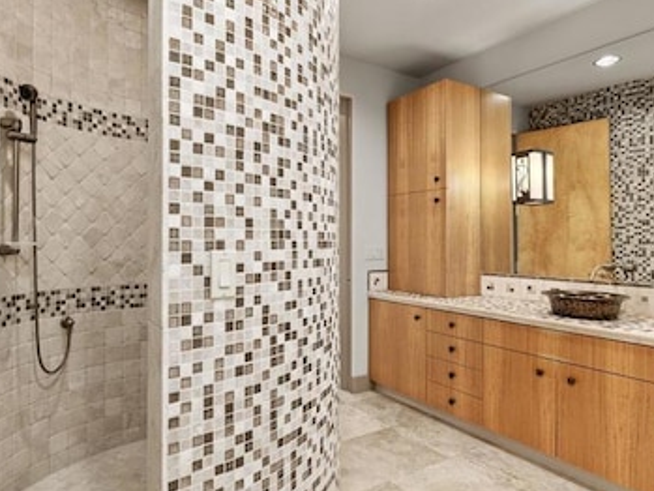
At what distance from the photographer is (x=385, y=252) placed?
12.0 ft

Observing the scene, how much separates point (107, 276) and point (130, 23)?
1482mm

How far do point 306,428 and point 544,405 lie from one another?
1726 mm

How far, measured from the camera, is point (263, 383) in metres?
1.09

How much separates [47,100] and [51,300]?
1.02 metres

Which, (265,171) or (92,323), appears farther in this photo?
(92,323)

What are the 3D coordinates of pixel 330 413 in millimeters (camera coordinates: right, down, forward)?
(-4, 580, 1452)

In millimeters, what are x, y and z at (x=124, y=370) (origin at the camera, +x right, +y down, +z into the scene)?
(-1213, 736, 2309)

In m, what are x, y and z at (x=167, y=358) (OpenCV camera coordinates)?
(-0.38, 0.26, 0.92)

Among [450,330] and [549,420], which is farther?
[450,330]

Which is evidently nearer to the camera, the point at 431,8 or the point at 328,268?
the point at 328,268

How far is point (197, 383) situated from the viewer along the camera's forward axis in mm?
960

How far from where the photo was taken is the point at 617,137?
2.76 metres

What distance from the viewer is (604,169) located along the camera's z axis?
9.27ft

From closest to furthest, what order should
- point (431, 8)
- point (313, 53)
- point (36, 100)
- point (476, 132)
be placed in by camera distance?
point (313, 53), point (36, 100), point (431, 8), point (476, 132)

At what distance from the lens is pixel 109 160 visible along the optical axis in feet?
7.20

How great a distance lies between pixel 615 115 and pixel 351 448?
2.59m

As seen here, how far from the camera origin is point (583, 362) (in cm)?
229

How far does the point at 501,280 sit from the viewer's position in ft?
10.7

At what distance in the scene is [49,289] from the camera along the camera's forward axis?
1.95 metres

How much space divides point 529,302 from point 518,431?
905 mm

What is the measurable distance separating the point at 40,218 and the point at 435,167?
264cm

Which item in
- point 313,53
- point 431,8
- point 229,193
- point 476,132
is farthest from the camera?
point 476,132
